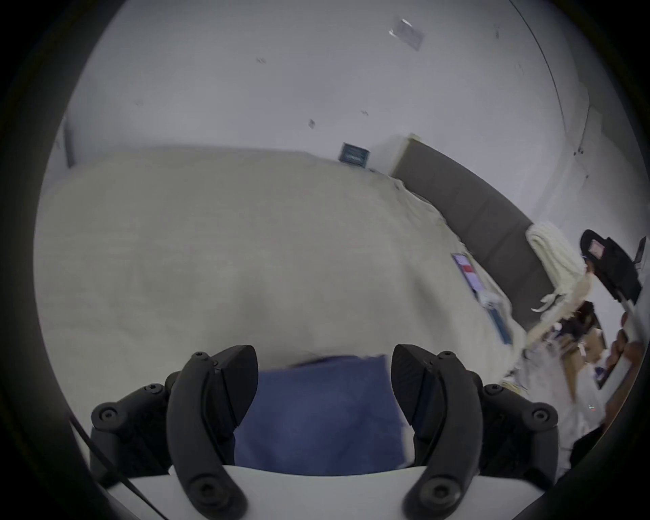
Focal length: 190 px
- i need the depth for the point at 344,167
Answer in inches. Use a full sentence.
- Looking through the camera, the point at 344,167 is about 37.2 in away.
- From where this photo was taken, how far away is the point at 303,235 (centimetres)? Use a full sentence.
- The distance between the lens and the point at 303,235 is 43.4 cm.
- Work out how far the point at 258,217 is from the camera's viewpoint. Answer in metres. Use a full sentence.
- The point at 258,217 lies at roughly 0.431 m from the camera.
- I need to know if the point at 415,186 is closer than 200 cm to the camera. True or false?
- true
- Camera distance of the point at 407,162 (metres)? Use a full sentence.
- Measured from the camera, the point at 407,162 is 0.997 m away.
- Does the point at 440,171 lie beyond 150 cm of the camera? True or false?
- false
